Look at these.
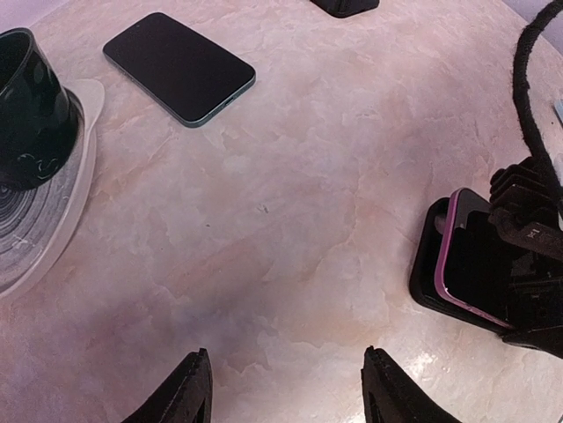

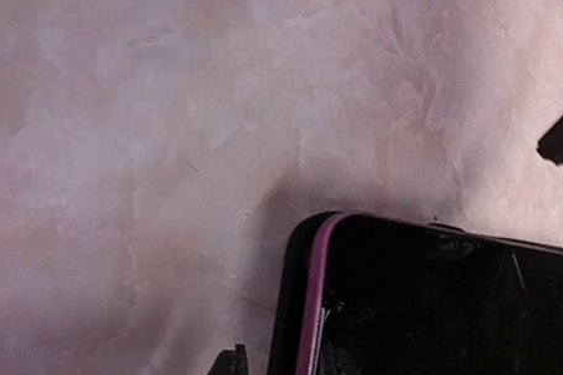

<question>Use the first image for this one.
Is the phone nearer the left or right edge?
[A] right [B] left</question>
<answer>[B] left</answer>
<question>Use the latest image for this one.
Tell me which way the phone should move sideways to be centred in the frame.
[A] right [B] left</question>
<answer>[B] left</answer>
